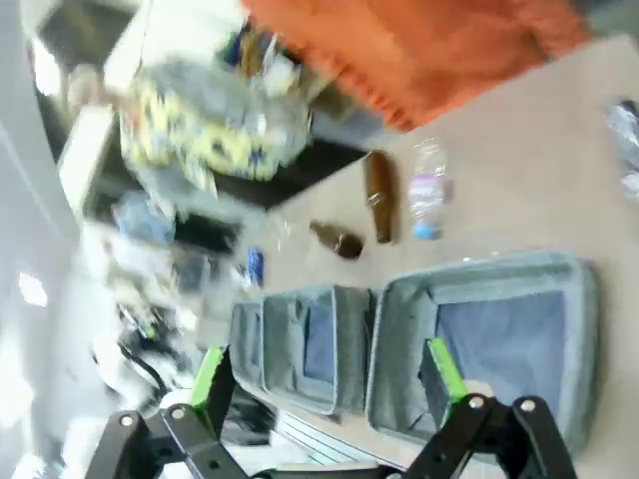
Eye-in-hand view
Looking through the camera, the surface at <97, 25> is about 157 inches away.
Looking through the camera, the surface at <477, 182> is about 20 inches away.
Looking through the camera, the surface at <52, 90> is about 129 inches away.
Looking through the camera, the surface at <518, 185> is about 17 inches away.
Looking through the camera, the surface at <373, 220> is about 26 inches away.
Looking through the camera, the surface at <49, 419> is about 156 inches away.
